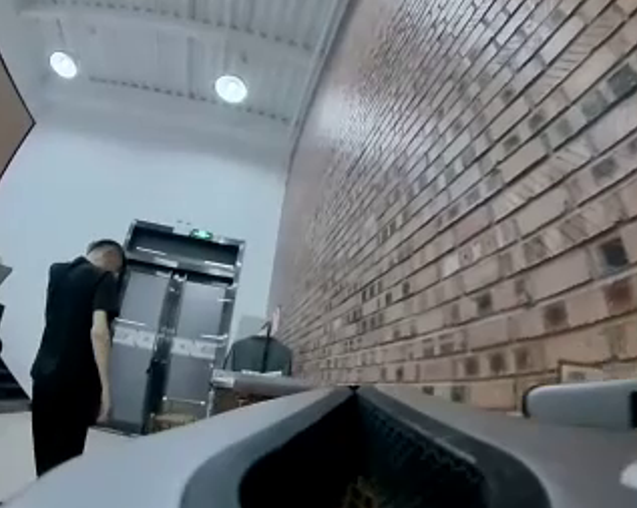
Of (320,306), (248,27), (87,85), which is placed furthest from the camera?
(87,85)

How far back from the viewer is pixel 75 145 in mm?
4504

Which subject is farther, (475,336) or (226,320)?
(226,320)

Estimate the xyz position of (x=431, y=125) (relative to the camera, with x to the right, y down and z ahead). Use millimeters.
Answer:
(361, -420, 894)

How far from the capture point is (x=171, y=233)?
4721 mm

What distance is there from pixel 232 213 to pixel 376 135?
411.2cm

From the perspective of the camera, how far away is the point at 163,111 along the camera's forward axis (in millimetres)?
5252

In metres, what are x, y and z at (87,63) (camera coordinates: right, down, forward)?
(-4.460, -3.551, 4.454)

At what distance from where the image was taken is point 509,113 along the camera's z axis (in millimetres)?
556

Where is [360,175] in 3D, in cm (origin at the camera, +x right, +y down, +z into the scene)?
(21.2, -40.1, 149.9)

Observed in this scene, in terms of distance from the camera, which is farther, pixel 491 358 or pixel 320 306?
pixel 320 306

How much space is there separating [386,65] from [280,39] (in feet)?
13.029

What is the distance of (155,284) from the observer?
443.9 centimetres

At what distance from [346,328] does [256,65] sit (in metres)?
5.129

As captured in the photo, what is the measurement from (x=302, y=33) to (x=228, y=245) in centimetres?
367.8

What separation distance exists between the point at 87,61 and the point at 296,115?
4.216 m

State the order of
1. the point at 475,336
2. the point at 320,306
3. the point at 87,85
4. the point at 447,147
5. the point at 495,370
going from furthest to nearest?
the point at 87,85, the point at 320,306, the point at 447,147, the point at 475,336, the point at 495,370

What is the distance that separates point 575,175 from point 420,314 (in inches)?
20.04

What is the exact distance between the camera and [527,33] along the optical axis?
503 mm

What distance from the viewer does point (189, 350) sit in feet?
13.995

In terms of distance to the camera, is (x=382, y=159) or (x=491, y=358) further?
(x=382, y=159)

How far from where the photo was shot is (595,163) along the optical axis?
358 millimetres

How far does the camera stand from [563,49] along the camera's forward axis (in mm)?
410
